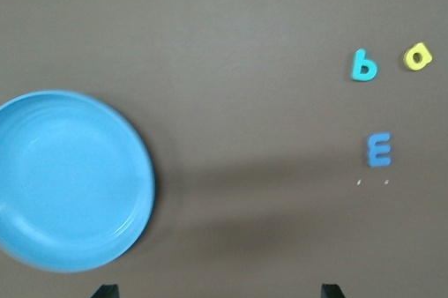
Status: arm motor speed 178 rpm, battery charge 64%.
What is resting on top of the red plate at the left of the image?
The plate is blue rather than red, and nothing is resting on it.
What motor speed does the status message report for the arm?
178 rpm
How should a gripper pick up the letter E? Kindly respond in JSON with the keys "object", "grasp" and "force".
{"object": "letter E", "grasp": "close the fingers on opposite outer edges from above", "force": "gentle"}
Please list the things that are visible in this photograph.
A plate and three toy letters
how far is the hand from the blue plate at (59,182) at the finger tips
~293 mm
